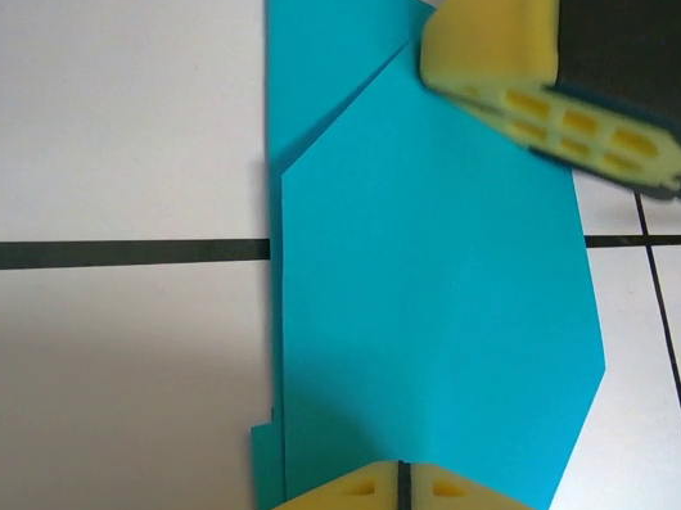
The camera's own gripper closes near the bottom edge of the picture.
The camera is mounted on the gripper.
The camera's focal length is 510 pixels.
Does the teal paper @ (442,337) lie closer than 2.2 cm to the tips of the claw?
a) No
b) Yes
a
